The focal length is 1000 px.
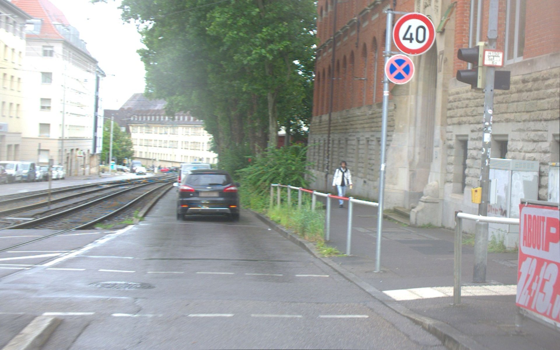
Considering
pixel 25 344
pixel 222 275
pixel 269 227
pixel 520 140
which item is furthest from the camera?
pixel 269 227

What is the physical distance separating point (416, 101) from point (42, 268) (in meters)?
16.4

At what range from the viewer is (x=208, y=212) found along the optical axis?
28504 mm

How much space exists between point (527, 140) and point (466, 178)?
5.04 meters

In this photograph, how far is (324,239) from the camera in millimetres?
19287

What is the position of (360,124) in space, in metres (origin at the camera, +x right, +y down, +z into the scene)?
(3.89, -2.20, 47.47)

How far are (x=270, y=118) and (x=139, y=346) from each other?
4222cm

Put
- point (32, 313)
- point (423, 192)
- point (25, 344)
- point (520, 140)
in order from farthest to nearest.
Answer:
point (423, 192) → point (520, 140) → point (32, 313) → point (25, 344)

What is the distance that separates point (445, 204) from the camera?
24.0m

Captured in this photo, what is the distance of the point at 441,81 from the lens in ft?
90.8

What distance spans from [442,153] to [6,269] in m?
16.5

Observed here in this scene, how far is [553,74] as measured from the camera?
1709 cm

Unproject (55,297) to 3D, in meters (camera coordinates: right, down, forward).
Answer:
(-2.48, 1.39, 11.11)

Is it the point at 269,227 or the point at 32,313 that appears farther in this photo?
the point at 269,227

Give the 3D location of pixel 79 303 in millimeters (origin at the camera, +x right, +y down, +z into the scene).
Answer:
(-2110, 1391, 10606)

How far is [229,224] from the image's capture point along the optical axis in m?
26.8

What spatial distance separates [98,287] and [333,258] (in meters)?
5.71

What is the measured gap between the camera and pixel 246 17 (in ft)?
119

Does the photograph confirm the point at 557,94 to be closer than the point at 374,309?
No

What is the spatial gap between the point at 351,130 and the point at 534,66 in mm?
31831

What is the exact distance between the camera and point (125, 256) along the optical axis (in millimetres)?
16011

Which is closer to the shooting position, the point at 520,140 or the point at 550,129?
the point at 550,129

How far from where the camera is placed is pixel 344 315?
1038cm
